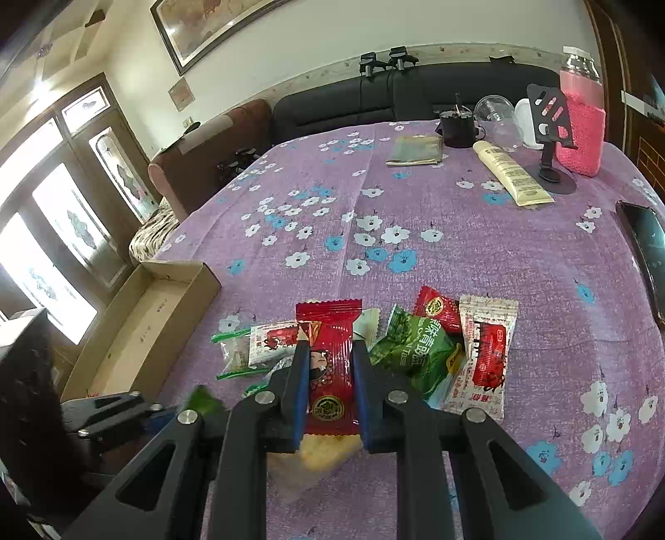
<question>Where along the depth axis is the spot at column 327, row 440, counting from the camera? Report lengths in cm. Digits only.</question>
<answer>13.0</answer>
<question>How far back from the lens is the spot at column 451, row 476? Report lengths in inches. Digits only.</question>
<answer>3.8</answer>
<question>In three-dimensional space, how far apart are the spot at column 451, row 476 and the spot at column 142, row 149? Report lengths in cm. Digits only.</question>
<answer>384.4</answer>
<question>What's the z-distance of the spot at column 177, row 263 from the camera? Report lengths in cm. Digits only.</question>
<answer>28.2</answer>
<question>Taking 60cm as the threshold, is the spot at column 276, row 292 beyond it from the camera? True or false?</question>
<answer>false</answer>
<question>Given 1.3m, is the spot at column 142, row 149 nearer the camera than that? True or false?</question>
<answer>false</answer>
